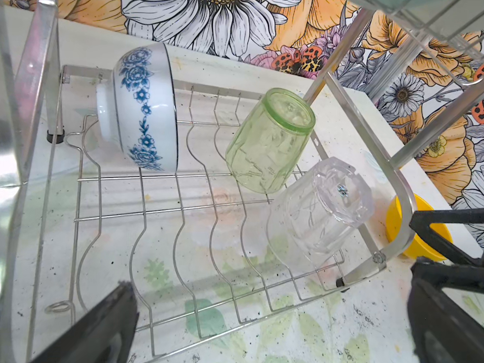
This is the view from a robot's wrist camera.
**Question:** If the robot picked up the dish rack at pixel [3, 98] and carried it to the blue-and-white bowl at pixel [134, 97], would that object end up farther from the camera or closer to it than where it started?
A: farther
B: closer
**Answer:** A

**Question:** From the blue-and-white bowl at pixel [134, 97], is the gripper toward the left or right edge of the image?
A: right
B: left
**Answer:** A

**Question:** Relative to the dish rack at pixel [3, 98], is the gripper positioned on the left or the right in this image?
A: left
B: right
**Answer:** B

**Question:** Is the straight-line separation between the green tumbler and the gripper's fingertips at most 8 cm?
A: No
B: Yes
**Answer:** A

